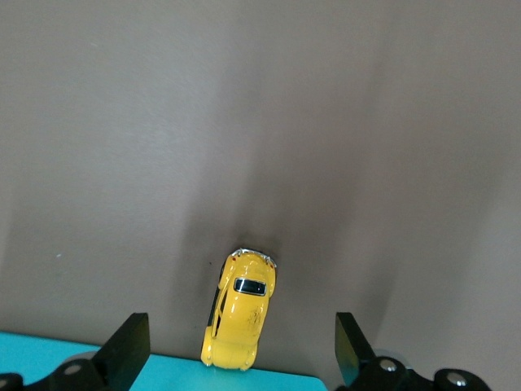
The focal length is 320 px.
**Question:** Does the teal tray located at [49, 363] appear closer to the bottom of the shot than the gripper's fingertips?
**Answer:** yes

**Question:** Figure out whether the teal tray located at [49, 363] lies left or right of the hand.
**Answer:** left

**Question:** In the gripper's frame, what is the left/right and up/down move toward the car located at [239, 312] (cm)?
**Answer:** 0.8 left, then 3.4 down

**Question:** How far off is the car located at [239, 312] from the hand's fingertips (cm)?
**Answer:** 8.8

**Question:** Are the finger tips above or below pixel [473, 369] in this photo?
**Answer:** above

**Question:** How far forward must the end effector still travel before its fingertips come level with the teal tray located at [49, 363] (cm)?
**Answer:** 6.6

